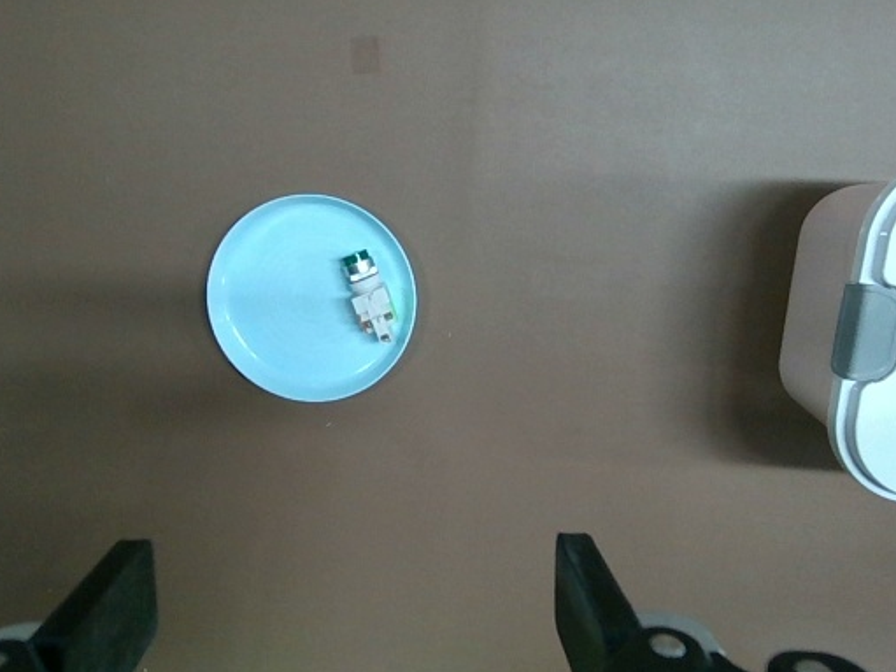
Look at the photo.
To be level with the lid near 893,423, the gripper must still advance 0.285 metres.
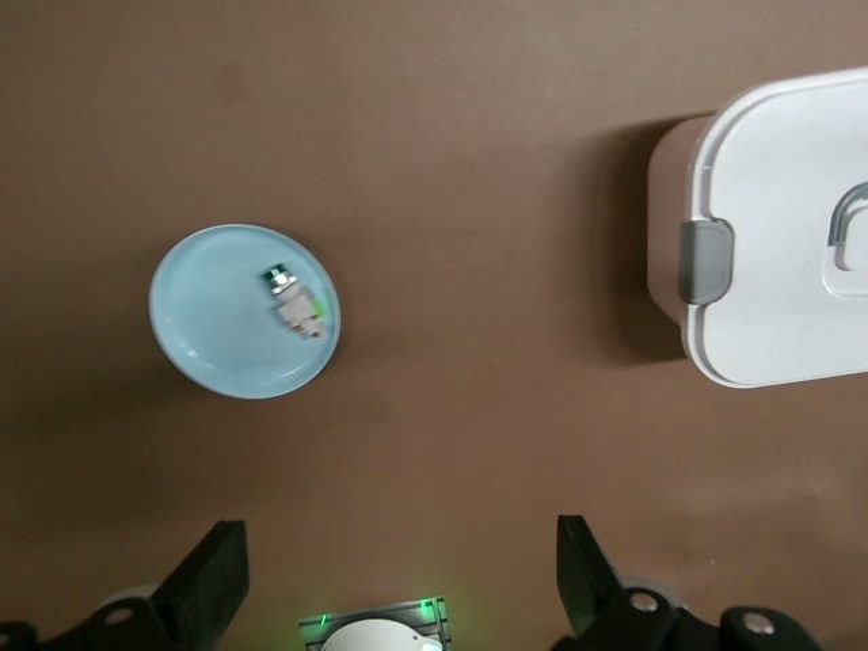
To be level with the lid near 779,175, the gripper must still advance 0.229 metres.
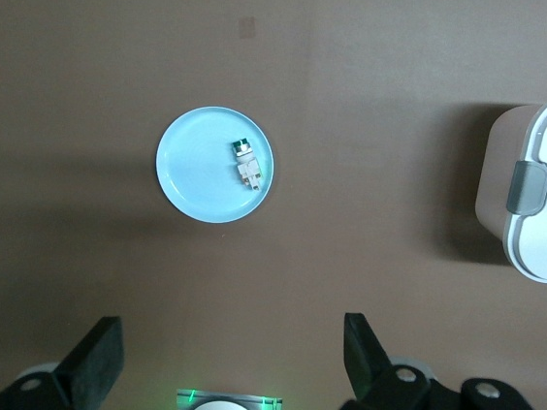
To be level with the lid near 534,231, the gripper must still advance 0.282 metres.
